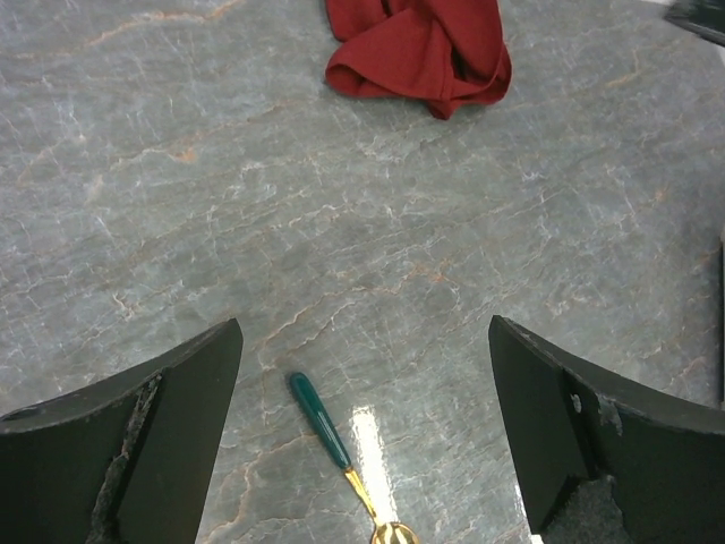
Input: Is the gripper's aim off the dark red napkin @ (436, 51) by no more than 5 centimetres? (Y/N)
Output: N
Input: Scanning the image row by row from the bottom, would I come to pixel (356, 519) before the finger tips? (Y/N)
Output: Y
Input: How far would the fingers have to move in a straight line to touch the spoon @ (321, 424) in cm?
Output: around 23.1 centimetres
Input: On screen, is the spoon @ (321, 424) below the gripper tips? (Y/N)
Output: Y
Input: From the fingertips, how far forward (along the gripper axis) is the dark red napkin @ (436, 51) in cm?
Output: around 38.6 centimetres
